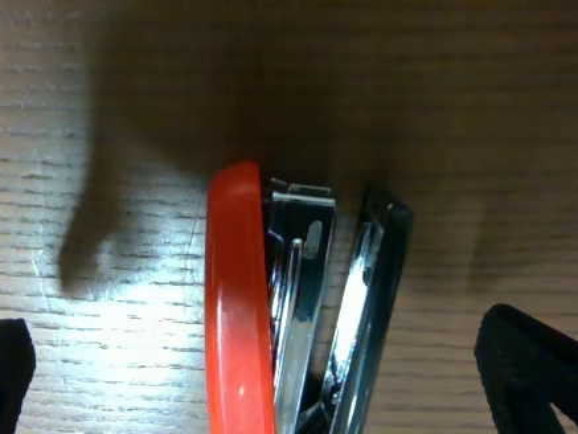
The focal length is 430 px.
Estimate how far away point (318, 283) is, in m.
0.090
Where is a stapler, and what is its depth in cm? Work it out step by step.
Position in the image: (271, 217)
Endpoints: (205, 297), (393, 301)
Apparent size = √((393 − 205)² + (301 − 297)²) = 188 px
Real size ≈ 3.9 cm
Distance = focal length × real size ÷ apparent size = 430 × 3.9 ÷ 188 = 8.9 cm
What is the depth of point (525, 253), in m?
0.104
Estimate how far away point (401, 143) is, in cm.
9.6
